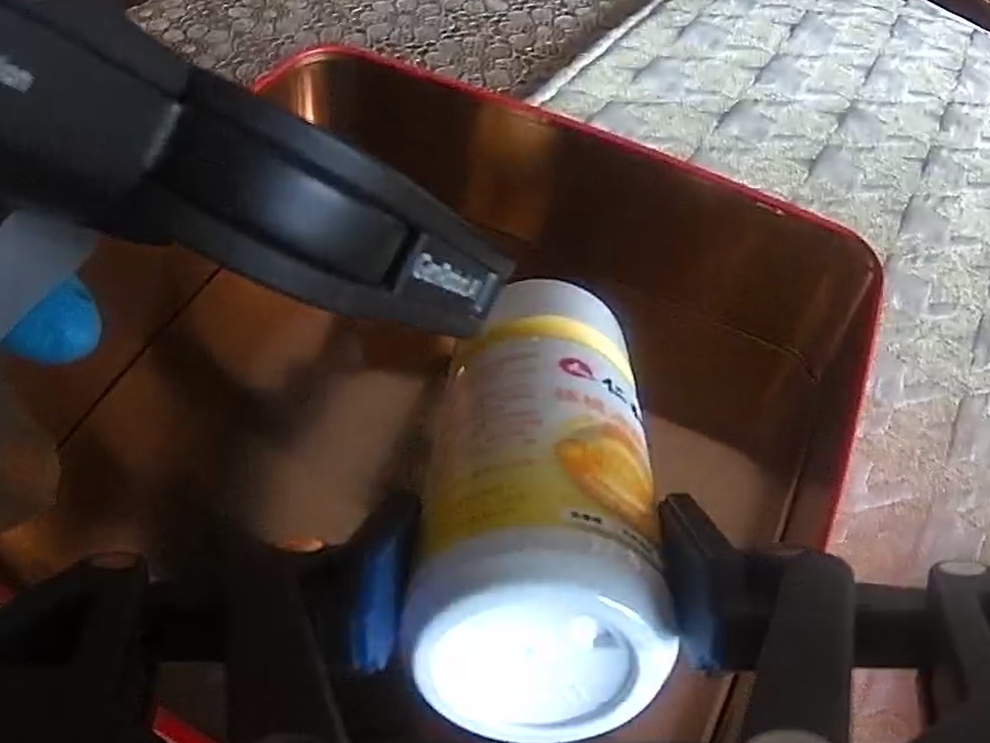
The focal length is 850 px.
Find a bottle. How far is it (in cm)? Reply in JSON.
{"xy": [538, 612], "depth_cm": 10.7}
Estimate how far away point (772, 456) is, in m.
0.234
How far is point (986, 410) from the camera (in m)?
0.263
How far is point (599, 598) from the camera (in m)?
0.105
